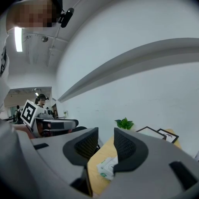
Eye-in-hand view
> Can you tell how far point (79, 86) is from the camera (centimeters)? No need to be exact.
It's 120 cm away.
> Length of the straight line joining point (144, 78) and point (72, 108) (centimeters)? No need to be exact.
Around 176 cm, point to point.
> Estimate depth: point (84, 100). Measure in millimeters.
Somewhere near 1128 mm.
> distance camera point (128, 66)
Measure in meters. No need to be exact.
0.52 m.
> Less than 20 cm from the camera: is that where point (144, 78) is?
no
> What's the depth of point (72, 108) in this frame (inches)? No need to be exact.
Close to 64 in.
